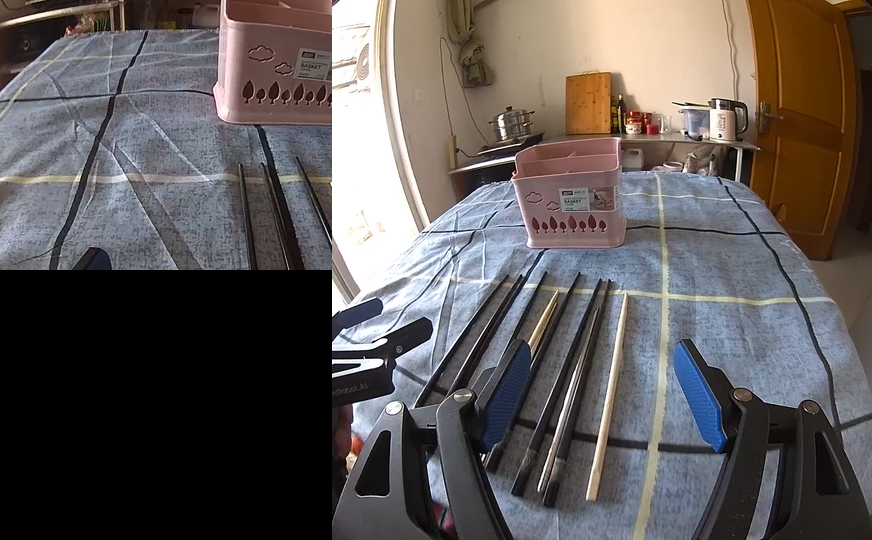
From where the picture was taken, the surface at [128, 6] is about 51.6 inches away.
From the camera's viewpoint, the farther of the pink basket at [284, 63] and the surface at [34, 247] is the pink basket at [284, 63].
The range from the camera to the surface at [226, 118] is 12.2 inches.
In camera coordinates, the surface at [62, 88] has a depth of 15.7 inches.
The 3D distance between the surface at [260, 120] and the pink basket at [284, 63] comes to 2.7 inches.
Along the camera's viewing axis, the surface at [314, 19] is 10.9 inches out.
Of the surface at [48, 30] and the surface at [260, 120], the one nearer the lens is the surface at [260, 120].
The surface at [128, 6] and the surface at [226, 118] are 47.3 inches apart.
